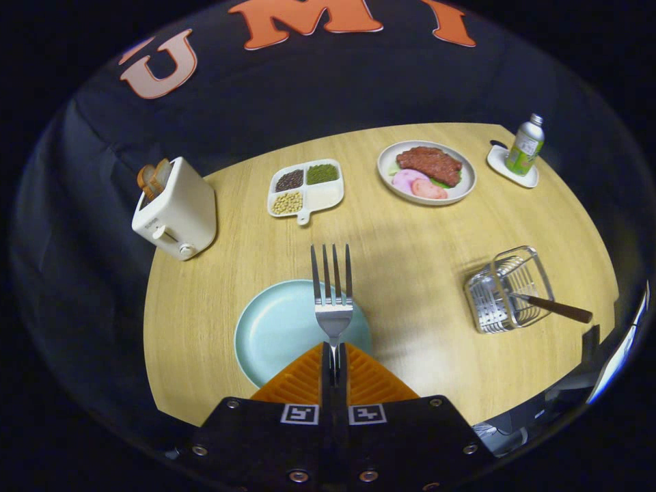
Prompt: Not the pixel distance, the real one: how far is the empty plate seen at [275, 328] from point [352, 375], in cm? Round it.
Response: 25cm

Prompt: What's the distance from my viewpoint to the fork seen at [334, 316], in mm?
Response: 142mm

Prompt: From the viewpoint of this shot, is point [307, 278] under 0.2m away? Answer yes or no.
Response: no

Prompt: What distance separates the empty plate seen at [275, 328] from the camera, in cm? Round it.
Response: 31cm

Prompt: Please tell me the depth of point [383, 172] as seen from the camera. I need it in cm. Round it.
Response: 42cm

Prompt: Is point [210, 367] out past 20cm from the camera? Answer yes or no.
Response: yes

